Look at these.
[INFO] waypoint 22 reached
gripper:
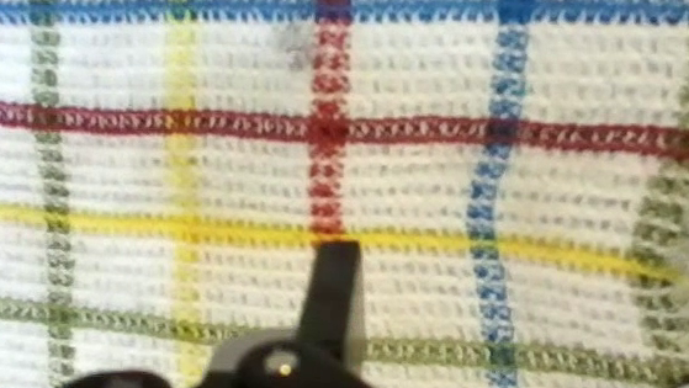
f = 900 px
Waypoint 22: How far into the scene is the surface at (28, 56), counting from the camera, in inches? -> 10.0 in
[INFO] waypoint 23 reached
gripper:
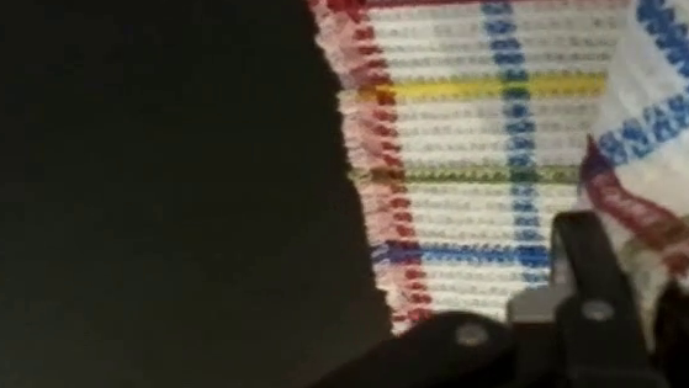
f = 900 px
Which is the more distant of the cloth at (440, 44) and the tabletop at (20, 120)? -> the tabletop
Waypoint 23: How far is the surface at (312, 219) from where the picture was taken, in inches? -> 11.7 in
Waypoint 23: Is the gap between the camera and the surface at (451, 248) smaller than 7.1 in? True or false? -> false
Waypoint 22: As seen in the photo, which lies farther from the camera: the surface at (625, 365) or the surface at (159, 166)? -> the surface at (159, 166)
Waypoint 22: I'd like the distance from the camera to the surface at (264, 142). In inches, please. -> 9.1 in
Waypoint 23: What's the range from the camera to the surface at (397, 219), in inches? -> 11.0 in
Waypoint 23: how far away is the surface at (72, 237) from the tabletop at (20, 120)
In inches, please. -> 1.9 in
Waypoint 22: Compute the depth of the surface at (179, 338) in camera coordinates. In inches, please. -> 9.8 in
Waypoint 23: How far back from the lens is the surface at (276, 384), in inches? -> 13.8 in
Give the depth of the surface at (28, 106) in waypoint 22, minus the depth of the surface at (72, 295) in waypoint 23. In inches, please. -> -4.0 in
